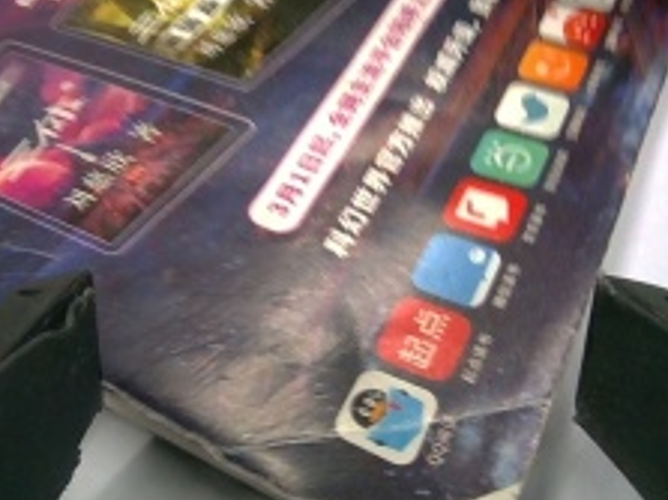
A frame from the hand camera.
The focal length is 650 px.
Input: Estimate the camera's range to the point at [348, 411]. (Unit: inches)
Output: It's about 5.0 in away.
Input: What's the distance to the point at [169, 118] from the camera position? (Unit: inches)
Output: It's roughly 6.5 in from the lens.
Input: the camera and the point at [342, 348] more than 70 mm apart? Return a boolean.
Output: true
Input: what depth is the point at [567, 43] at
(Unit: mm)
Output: 182 mm.
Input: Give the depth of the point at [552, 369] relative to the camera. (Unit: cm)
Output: Its depth is about 13.4 cm.
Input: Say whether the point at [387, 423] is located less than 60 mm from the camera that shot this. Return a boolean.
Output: false
